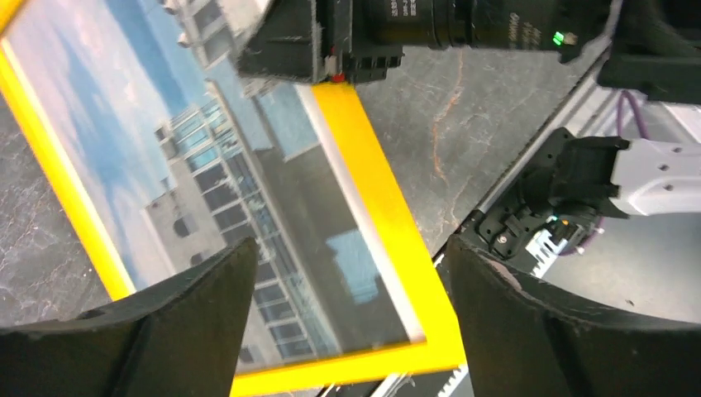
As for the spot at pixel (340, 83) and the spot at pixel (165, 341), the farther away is the spot at pixel (340, 83).
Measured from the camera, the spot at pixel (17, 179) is 0.39 m away.
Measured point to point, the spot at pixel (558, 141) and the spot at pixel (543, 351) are 0.50 m apart.
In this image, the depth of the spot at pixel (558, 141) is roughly 0.50 m.
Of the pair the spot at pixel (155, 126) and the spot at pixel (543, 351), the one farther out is the spot at pixel (155, 126).
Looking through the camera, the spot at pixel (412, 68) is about 0.47 m away.
